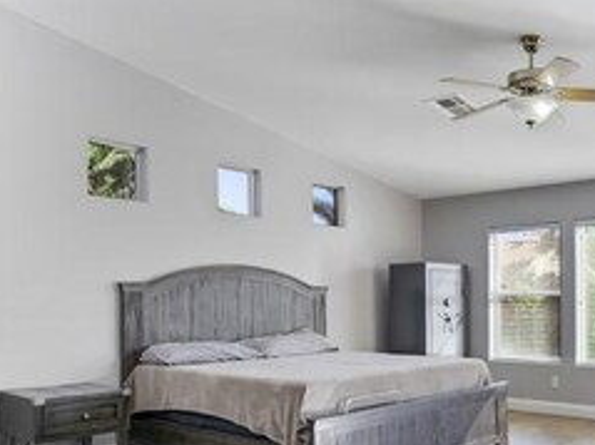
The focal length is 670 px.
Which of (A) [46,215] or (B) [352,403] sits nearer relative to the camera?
(B) [352,403]

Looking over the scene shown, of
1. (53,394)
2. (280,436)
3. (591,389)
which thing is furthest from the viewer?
(591,389)

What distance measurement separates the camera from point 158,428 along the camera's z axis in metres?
5.17

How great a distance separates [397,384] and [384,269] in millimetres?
3280

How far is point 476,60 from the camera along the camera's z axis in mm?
4408

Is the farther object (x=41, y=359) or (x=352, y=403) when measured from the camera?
(x=41, y=359)

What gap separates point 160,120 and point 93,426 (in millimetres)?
2508

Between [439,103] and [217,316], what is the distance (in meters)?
2.63

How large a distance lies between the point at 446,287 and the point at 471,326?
2.15 feet

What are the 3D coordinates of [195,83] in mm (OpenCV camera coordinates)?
(-730, -1092, 6036)

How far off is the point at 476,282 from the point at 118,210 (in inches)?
151

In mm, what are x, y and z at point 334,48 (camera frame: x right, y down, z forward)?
(305, -1150, 4772)

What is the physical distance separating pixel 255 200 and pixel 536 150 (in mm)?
2630

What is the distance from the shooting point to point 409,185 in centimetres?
763

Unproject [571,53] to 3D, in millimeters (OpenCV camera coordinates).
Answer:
(1693, -1052, 4011)

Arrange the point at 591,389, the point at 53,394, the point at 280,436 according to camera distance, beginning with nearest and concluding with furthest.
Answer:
the point at 280,436 → the point at 53,394 → the point at 591,389

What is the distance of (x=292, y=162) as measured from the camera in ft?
22.6

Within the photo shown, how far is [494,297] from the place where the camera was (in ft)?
24.0

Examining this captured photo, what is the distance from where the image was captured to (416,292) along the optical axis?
7088 millimetres

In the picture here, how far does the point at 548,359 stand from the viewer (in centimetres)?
674

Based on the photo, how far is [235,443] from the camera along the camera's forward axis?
14.7ft

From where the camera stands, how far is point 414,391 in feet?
14.7
